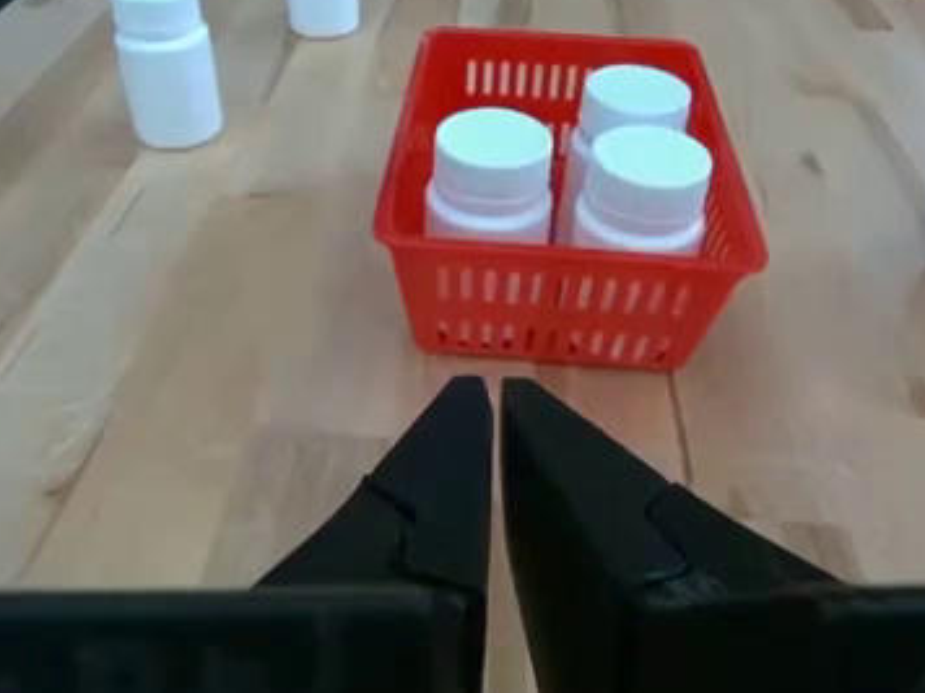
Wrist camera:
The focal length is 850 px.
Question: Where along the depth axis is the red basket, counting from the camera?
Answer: 0.256 meters

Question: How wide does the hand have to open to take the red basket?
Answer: 0.113 meters

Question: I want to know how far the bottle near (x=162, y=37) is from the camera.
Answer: 0.354 meters

